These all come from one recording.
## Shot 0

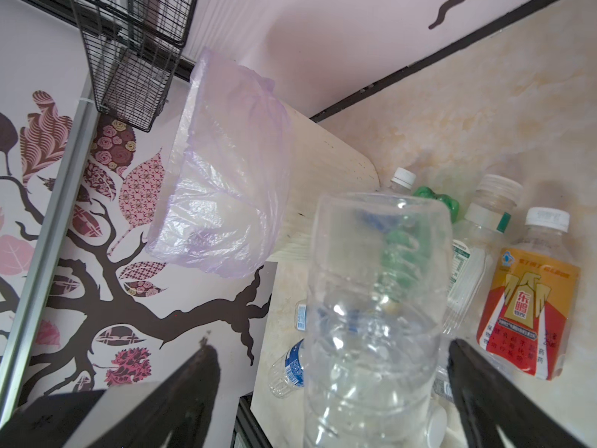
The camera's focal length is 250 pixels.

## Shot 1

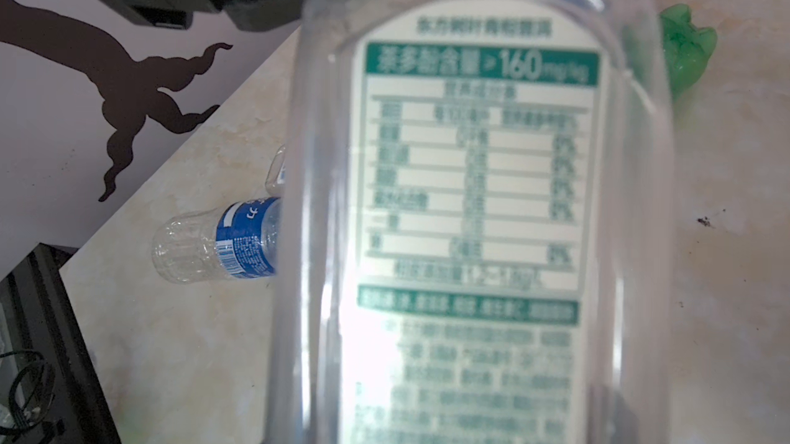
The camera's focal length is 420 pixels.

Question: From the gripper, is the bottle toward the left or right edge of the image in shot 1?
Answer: Left.

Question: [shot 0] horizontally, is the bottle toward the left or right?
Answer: Right.

